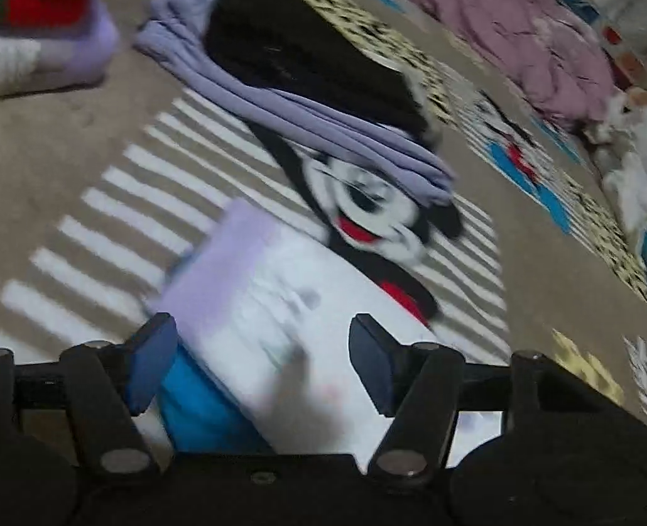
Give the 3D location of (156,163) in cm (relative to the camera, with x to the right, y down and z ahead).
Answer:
(-9.1, -5.4, 23.9)

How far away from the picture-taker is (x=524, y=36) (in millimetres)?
1201

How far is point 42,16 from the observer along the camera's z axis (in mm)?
175

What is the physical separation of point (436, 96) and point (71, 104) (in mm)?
525

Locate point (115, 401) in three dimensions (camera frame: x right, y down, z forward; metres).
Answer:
(-0.036, 0.026, 0.076)

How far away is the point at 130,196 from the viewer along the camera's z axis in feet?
0.709

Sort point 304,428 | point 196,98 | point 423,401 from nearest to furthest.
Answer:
point 423,401 → point 304,428 → point 196,98

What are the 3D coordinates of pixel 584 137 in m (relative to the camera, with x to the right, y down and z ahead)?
(0.842, -0.368, 1.284)

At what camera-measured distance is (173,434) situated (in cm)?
16.2

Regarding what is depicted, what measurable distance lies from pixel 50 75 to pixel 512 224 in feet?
1.538

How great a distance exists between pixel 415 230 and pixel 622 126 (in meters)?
1.196

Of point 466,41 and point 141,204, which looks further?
point 466,41

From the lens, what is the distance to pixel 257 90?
0.314m

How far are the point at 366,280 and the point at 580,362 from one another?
0.299 metres

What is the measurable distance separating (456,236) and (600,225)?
0.615m

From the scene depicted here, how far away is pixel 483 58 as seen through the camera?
1.135 m

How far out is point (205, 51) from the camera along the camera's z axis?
29.8cm

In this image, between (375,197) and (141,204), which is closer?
(141,204)

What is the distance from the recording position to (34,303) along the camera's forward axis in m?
0.157

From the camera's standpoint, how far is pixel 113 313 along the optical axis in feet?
0.580

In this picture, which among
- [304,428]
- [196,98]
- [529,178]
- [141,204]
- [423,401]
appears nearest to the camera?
[423,401]

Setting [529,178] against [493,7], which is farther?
[493,7]
